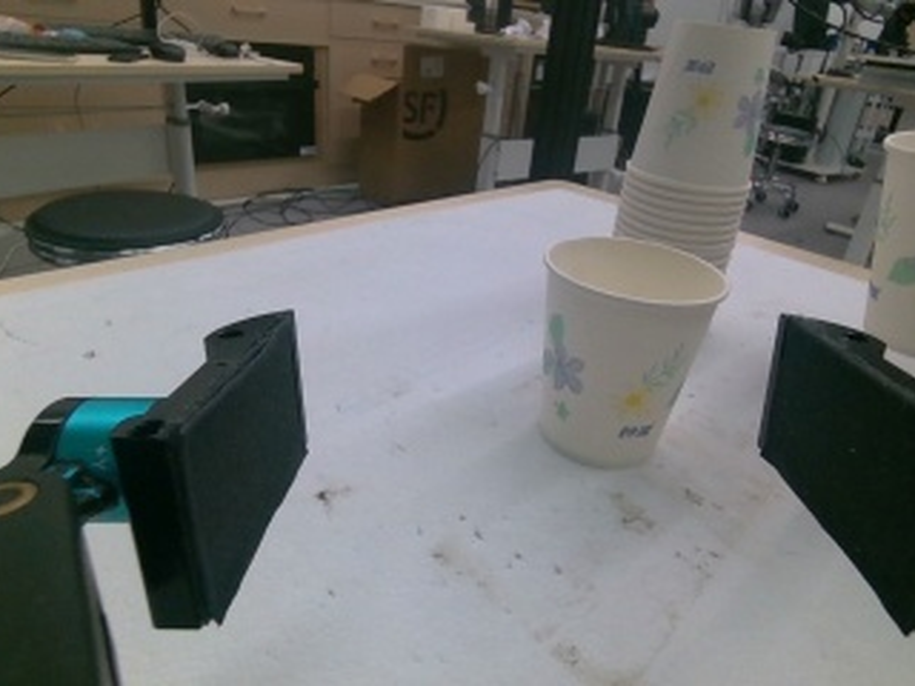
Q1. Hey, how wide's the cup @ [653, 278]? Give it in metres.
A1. 0.057

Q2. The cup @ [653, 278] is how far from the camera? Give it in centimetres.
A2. 27.8

